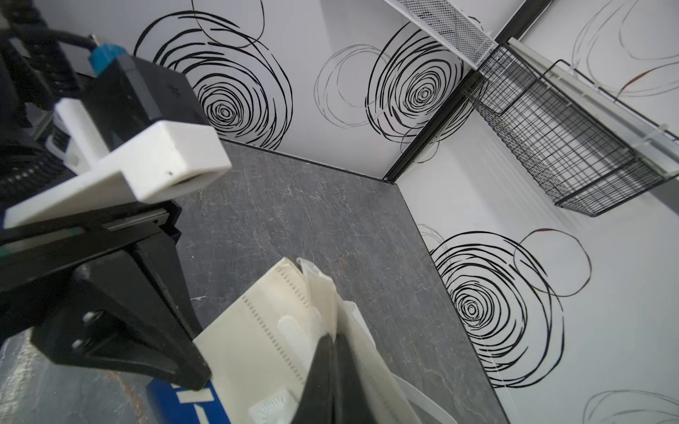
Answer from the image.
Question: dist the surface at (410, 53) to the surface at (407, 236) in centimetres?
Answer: 41.2

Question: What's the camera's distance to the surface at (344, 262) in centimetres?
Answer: 48.3

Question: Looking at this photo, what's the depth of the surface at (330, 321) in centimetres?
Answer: 9.7

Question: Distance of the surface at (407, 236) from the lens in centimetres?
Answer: 64.0

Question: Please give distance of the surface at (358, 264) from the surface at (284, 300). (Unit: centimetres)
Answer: 40.1

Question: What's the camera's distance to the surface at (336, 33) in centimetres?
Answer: 48.2

